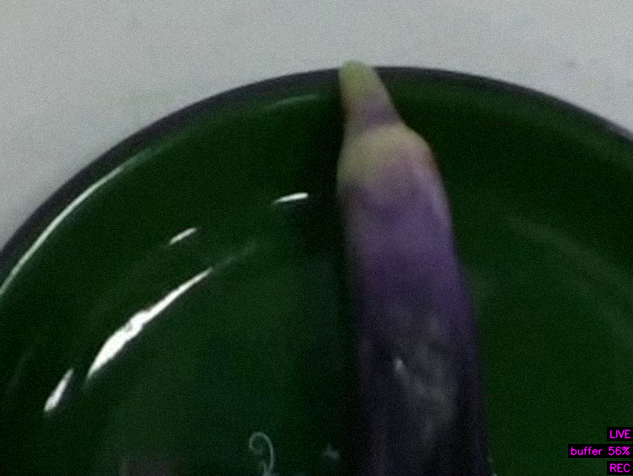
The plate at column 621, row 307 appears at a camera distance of 306 millimetres.
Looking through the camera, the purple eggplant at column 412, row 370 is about 269 millimetres away.
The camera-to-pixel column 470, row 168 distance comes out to 309 millimetres.
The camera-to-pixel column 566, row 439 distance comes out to 300 millimetres.
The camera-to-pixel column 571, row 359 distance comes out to 305 millimetres.
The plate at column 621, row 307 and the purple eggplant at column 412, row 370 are 65 millimetres apart.
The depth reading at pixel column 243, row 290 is 311 millimetres.
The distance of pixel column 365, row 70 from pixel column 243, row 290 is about 61 millimetres.
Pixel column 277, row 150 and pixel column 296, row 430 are 68 millimetres apart.
